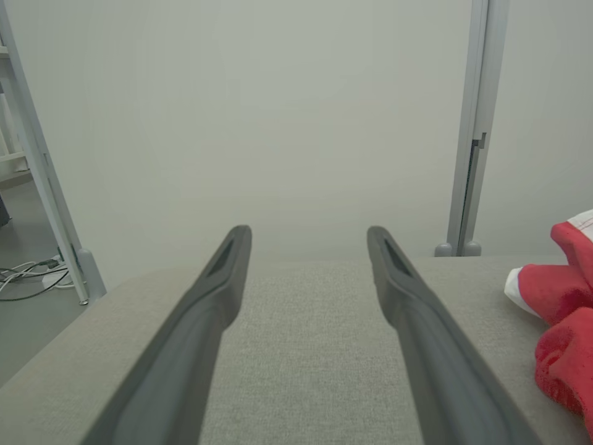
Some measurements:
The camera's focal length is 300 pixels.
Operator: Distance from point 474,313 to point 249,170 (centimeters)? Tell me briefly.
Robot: Point 474,313 lies at a distance from point 249,170 of about 54.5 cm.
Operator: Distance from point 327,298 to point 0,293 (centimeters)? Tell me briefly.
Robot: Point 327,298 lies at a distance from point 0,293 of about 141.9 cm.
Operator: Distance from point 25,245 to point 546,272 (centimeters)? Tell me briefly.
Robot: Point 25,245 lies at a distance from point 546,272 of about 198.8 cm.
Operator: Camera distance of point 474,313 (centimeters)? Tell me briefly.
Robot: The z-distance from the camera to point 474,313 is 31.1 cm.
